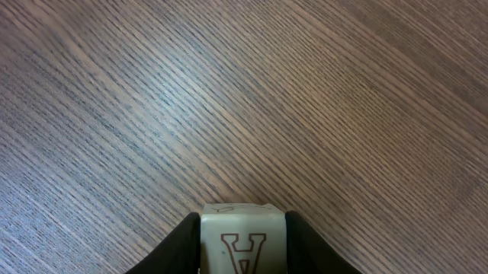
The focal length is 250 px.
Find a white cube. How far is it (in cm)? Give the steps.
Location: (242, 229)
Opposite edges: (200, 238), (285, 238)
Size in pixels = 285 - 200 = 85 px
Actual size ≈ 2.9 cm
Distance from the camera = focal length × actual size / size in pixels = 250 × 2.9 / 85 = 8.5 cm
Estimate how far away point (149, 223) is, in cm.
11.3
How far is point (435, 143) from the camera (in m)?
0.130
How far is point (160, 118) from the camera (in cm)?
11.9
